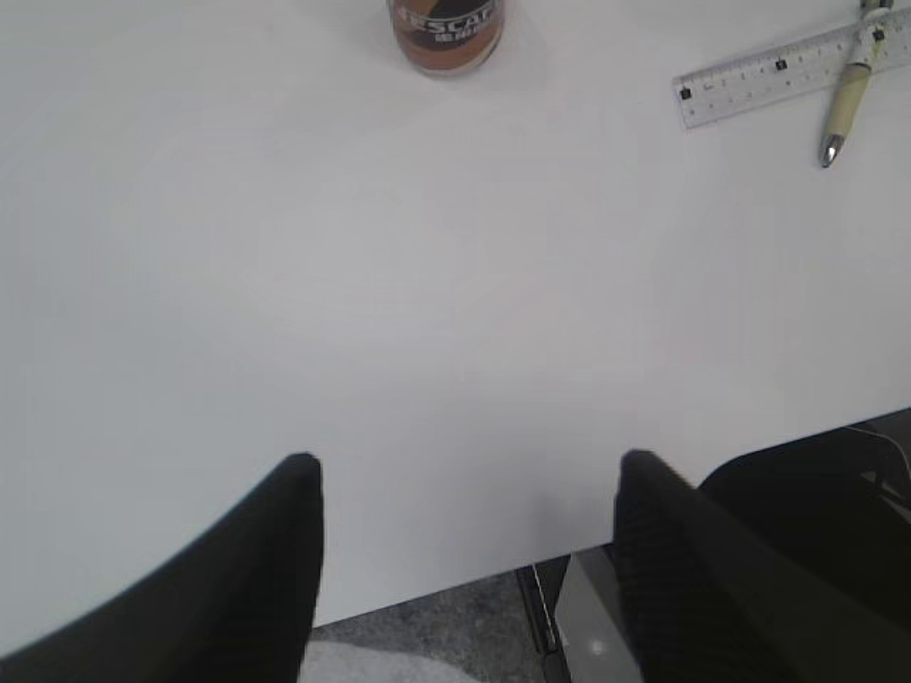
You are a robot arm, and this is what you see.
Query: I'm trying to aim at the ruler at <732, 88> — tell me the sideways and up/down shift. Give it in centimetres. Positive means right and down.
Result: 14, -5
Query: Compute the x-y correction (tool frame, no approach) needed to point the gripper at the coffee bottle at <447, 36>. Give it in centimetres. Positive means right and down.
Result: -1, -8
Query: If we only count the gripper's forward direction, how far is the ruler at <732, 88> from the fingertips, in centimetres?
Result: 29
Query: What's the approach-axis offset to the coffee bottle at <447, 36> from the fingertips, in centimetres?
Result: 25
